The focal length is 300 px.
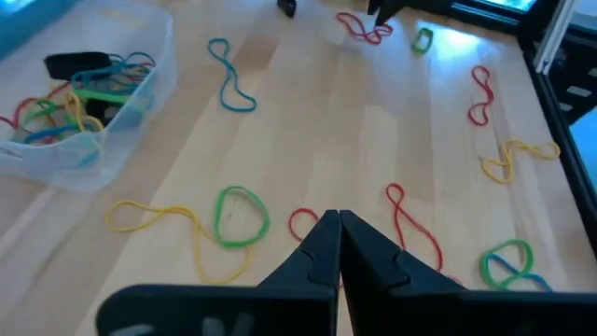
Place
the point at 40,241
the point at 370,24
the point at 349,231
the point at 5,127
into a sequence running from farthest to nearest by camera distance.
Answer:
the point at 370,24
the point at 5,127
the point at 40,241
the point at 349,231

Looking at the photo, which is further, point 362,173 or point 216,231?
point 362,173

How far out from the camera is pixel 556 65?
0.595 meters

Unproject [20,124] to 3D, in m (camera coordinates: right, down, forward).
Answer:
(-0.283, -0.047, 0.302)

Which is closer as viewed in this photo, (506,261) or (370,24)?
(506,261)

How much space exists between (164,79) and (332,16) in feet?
1.030

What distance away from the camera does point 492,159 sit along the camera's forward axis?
38.8 cm

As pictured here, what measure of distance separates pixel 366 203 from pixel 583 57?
0.595m

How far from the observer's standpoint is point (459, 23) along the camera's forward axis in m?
0.578

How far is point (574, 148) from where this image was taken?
1.380 feet

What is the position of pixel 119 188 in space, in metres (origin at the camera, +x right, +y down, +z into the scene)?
(-0.172, 0.016, 0.284)

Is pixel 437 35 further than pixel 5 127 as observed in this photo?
Yes

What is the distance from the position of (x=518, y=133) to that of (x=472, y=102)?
3.00 inches

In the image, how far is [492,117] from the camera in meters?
0.436

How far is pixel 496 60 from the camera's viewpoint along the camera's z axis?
526 mm

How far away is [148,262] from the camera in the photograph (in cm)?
25.3

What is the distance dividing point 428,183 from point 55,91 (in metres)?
0.430

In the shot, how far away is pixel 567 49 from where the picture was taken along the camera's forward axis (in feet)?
1.878

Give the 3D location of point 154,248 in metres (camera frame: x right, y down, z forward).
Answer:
(-0.127, 0.067, 0.260)

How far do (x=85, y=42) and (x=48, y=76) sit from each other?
6.9 centimetres

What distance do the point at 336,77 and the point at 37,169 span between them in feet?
1.146

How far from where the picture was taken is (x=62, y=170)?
26.9 centimetres

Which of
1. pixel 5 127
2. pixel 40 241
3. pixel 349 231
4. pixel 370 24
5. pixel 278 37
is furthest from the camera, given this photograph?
pixel 370 24
